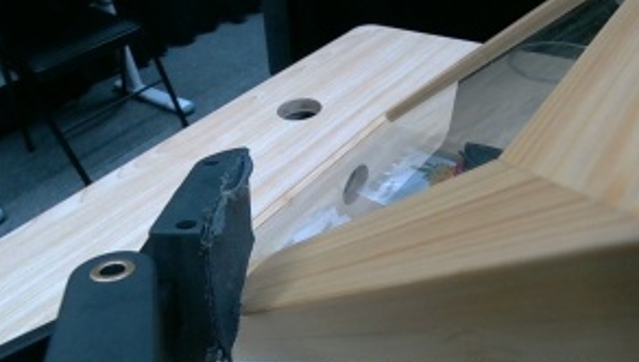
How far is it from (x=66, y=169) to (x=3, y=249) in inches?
58.21

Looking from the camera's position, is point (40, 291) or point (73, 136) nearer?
point (40, 291)

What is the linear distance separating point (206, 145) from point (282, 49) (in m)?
1.181

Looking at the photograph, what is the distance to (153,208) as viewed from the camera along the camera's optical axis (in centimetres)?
41.6

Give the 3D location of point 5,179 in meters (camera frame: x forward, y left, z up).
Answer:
(1.691, 1.116, 0.003)

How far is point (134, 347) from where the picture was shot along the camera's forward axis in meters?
0.061

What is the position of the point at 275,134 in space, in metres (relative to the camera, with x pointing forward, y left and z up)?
(0.492, 0.045, 0.048)

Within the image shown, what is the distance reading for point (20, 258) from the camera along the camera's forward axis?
38.0 cm

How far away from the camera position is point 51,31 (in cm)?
163.2

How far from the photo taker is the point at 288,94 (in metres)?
0.559

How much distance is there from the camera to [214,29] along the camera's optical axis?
9.061 feet

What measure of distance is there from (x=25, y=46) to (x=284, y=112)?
139.4cm

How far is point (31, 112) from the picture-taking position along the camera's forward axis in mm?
1981

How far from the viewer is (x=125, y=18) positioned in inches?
65.89

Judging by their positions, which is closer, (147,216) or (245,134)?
(147,216)

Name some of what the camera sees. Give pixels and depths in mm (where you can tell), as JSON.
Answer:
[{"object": "chair", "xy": [49, 35], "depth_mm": 1609}, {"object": "raised wooden lid", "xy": [561, 254]}, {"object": "tabletop", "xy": [138, 208], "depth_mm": 418}]

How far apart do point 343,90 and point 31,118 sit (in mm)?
1890

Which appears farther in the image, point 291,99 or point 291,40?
point 291,40
